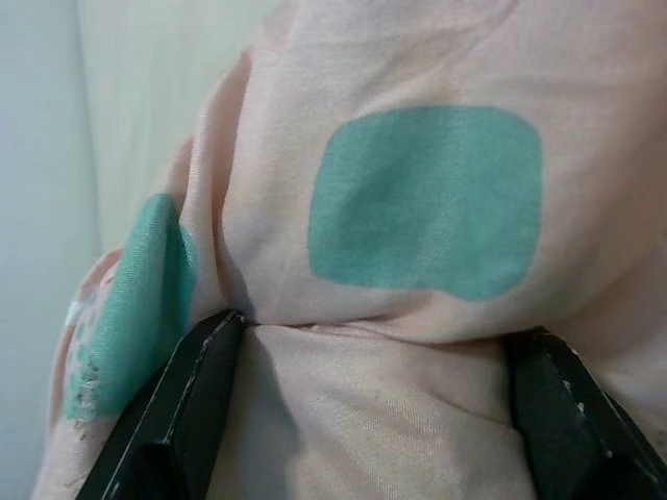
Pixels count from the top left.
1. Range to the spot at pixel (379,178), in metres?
0.075 metres
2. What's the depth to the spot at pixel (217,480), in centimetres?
8.9 centimetres
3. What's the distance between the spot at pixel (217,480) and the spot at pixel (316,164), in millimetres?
69 millimetres
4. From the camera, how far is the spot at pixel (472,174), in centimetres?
7.5 centimetres
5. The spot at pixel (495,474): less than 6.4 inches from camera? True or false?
true
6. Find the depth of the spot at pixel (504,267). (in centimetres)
7.6 centimetres
